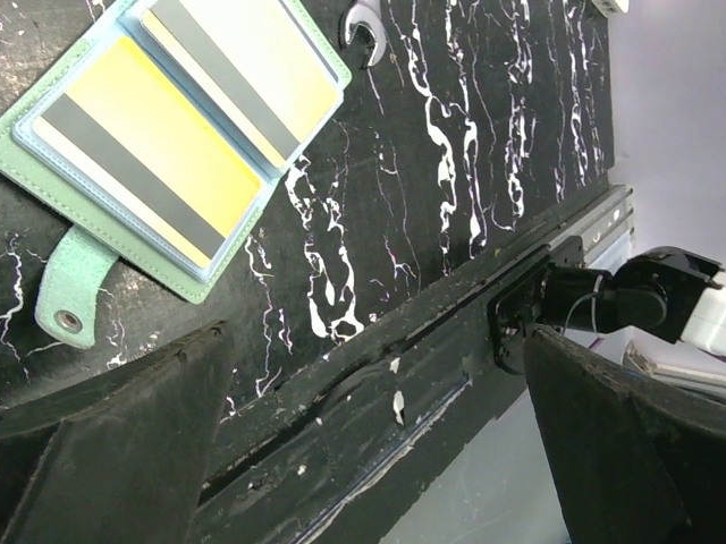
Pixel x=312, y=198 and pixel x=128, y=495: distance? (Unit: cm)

21.2

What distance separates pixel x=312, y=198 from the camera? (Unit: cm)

28.5

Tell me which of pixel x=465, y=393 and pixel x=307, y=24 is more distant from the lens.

pixel x=465, y=393

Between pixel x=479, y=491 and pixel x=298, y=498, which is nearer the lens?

pixel x=298, y=498

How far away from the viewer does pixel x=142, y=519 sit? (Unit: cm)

9.6

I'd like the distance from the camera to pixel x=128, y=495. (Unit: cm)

9.1

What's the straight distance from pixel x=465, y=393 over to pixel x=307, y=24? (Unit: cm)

30.5

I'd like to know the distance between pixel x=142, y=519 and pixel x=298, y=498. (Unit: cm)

22.0

